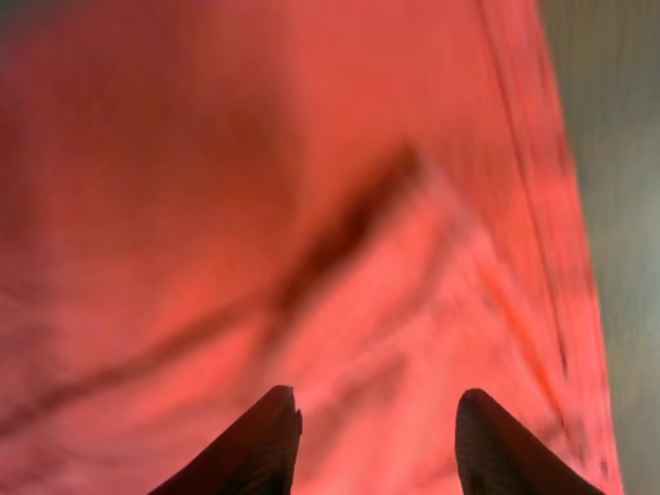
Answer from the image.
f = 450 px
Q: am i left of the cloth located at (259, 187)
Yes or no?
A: No.
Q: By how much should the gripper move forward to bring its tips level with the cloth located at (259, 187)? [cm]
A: 14.8 centimeters.
